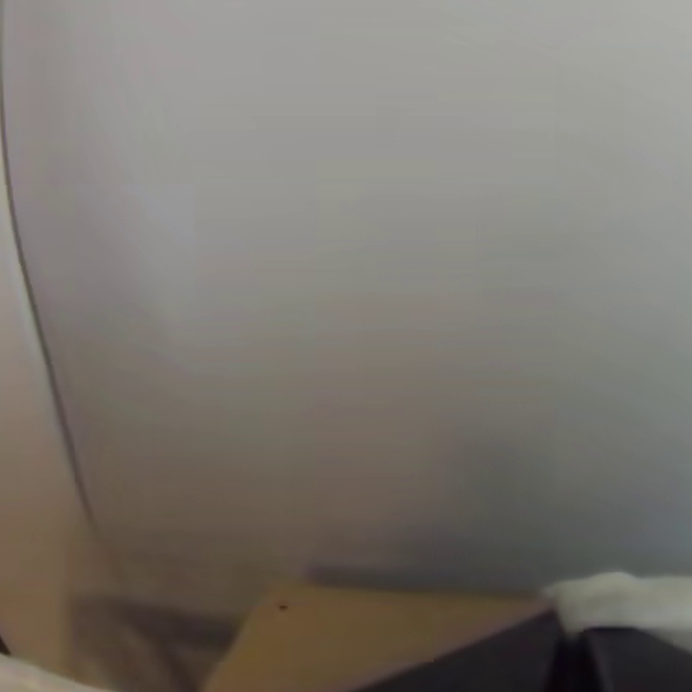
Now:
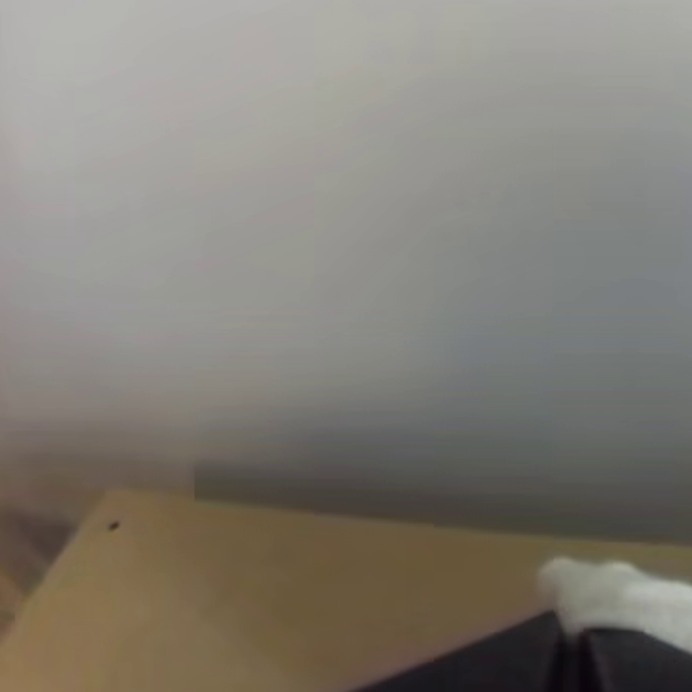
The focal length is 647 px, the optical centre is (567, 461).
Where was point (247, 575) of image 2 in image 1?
[394, 637]
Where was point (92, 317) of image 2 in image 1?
[231, 455]
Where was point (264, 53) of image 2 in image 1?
[378, 287]
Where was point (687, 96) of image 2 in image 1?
[659, 326]
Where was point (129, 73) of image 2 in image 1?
[269, 285]
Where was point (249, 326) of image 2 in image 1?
[365, 471]
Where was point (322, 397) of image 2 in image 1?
[418, 520]
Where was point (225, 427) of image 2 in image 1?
[339, 540]
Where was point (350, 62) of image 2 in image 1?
[440, 301]
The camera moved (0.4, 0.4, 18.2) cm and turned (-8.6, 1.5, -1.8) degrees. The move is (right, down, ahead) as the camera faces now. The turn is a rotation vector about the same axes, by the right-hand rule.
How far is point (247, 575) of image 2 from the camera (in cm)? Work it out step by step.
In image 1: (394, 637)
Lens distortion: too large to triangulate
Estimated depth ≈ 25.2 cm
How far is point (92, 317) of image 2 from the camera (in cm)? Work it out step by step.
In image 1: (231, 455)
Lens distortion: too large to triangulate
Estimated depth ≈ 36.1 cm
